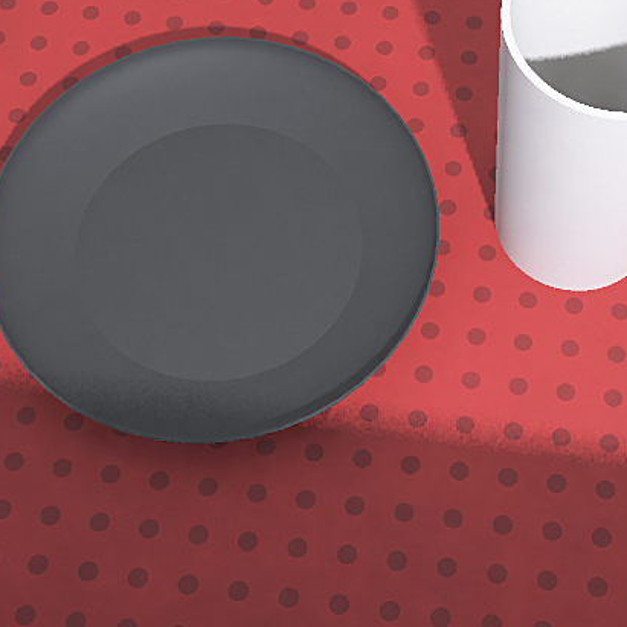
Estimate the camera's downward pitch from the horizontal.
approx. 66 degrees
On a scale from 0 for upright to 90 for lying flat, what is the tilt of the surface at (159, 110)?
approx. 69 degrees
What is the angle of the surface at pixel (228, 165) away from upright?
approx. 90 degrees
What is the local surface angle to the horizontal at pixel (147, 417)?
approx. 29 degrees
